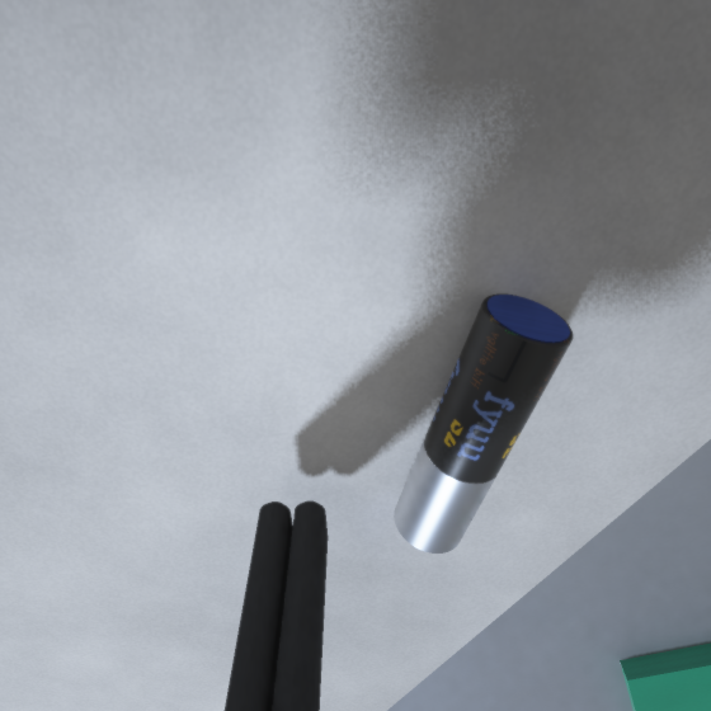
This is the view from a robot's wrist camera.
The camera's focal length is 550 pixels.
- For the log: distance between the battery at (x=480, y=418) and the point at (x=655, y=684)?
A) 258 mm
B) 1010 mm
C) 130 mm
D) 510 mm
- C)
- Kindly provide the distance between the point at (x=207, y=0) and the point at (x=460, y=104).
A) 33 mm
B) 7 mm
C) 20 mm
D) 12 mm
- A)
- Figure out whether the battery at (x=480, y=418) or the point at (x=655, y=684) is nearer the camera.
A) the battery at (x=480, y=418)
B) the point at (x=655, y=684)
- A)
